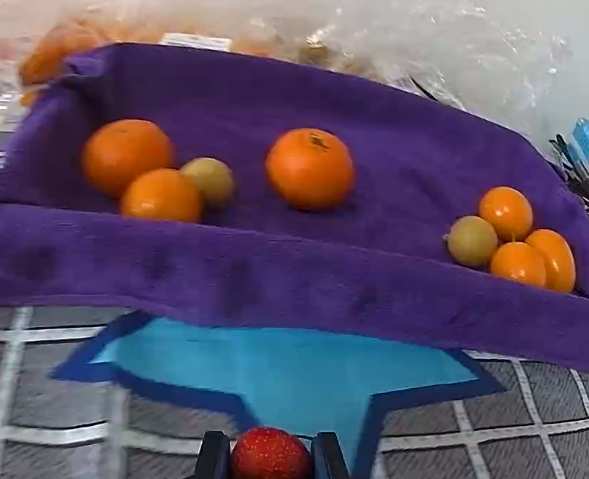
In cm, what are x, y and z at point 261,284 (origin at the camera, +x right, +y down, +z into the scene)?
(-1.1, 1.5, 15.3)

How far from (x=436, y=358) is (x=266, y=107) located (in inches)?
8.10

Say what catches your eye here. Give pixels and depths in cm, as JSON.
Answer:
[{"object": "small glittery red fruit", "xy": [271, 467], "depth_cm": 9.9}, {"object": "purple towel", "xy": [277, 271], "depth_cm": 15.2}]

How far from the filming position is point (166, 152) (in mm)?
199

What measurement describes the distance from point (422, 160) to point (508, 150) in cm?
9.0

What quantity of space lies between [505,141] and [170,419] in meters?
0.33

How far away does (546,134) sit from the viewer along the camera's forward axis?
1.778 ft

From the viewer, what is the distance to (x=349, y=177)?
21.5cm

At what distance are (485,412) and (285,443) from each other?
0.10 meters

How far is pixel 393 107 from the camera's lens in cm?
32.5

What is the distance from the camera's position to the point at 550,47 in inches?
13.86

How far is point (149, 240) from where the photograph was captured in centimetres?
14.1

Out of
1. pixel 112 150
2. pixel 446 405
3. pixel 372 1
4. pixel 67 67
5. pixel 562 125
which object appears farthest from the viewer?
pixel 562 125

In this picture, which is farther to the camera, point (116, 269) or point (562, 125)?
point (562, 125)

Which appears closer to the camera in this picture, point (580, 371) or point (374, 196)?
point (580, 371)

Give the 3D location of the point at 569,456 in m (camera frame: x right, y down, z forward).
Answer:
(0.124, 0.087, 0.152)

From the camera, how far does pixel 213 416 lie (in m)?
0.13

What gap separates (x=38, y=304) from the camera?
147 millimetres
